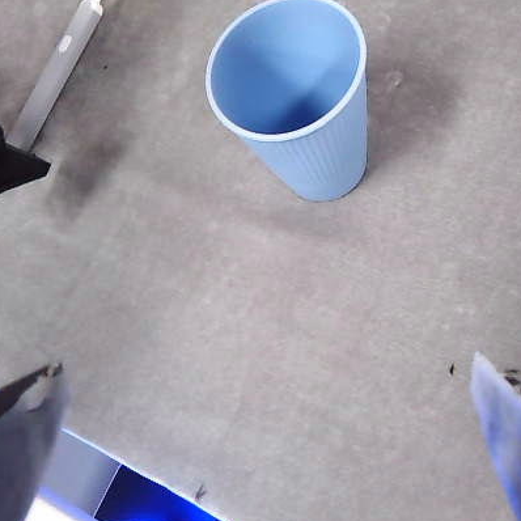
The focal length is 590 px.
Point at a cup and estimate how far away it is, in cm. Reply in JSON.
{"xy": [284, 80], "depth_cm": 35.8}
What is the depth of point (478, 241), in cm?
34.9
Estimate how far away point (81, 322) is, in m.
0.404
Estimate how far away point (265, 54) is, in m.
0.334
